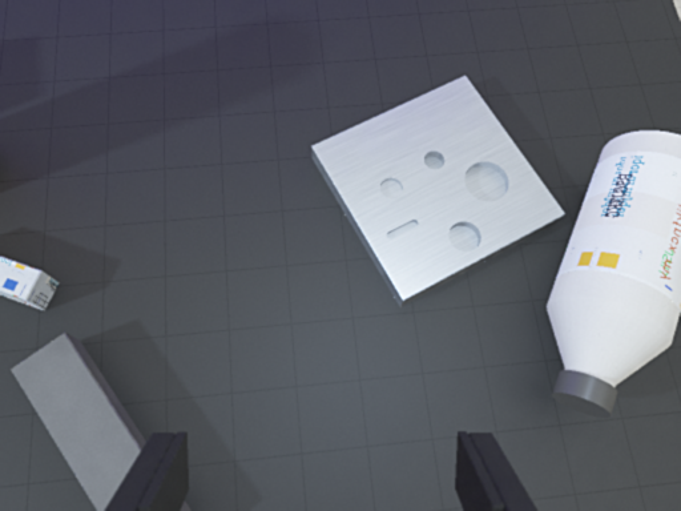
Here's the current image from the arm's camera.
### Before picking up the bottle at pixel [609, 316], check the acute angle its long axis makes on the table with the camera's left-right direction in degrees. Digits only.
65

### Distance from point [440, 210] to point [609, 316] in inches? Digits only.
5

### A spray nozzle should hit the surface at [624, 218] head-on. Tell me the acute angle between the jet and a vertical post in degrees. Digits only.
32

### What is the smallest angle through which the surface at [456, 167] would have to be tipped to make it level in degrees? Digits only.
0

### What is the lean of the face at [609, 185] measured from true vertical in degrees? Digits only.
32

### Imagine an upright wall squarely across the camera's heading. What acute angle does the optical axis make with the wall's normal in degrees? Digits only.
70

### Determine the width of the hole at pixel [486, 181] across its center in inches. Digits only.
1

